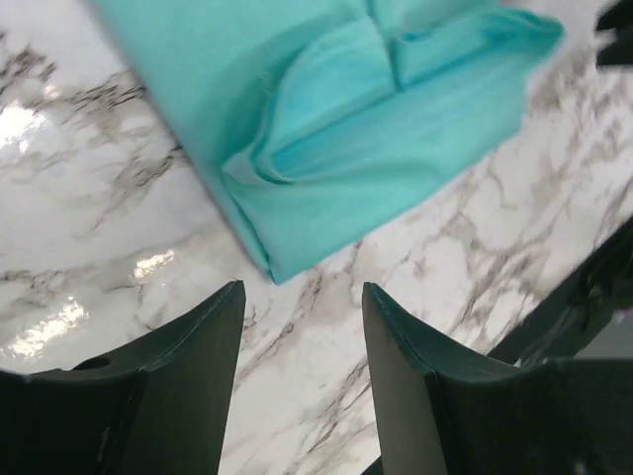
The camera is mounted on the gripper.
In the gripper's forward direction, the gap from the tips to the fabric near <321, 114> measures 0.10 m.
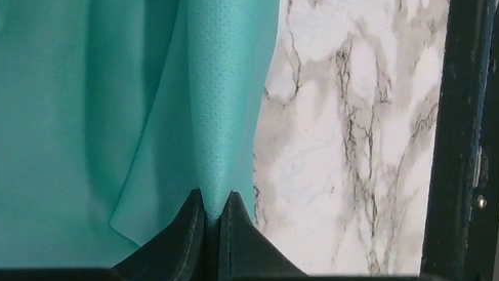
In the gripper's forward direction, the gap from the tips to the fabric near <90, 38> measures 0.04 m.
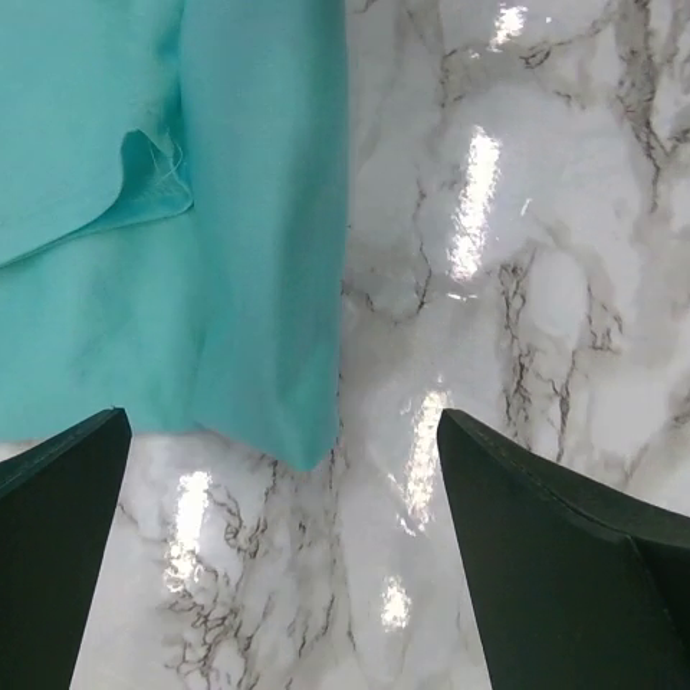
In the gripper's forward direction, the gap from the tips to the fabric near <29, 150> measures 0.12 m.
